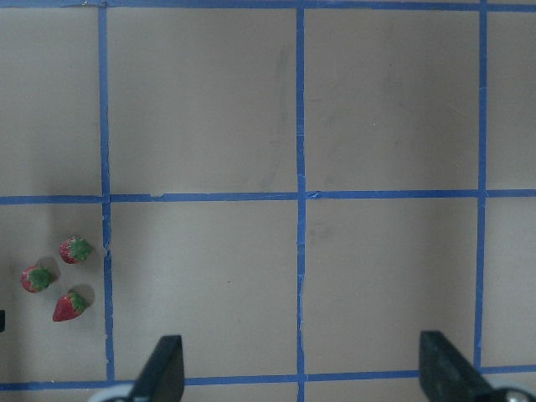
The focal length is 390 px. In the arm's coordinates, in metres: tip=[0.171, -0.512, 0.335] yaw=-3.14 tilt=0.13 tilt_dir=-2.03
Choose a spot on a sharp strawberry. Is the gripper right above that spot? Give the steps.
Sharp strawberry: pixel (36, 278)
Going straight down, the gripper lands at: (266, 251)
Error right in the picture: about -0.274 m
Error up in the picture: about -0.023 m
Picture right, in the arm's axes = (cos(yaw), sin(yaw)) = (cos(-3.14), sin(-3.14)) = (-1.000, -0.002)
Picture up, in the arm's axes = (-sin(yaw), cos(yaw)) = (0.002, -1.000)
Move = error right * picture right + error up * picture up = -0.274 * (-1.000, -0.002) + (-0.023) * (0.002, -1.000) = (0.274, 0.024) m
New position = tip + move = (0.171, -0.512) + (0.274, 0.024) = (0.445, -0.488) m
Length of the move = sqrt(0.274^2 + 0.024^2) = 0.275 m
Lined up (within 0.02 m)? 0.275 >= 0.02, so no
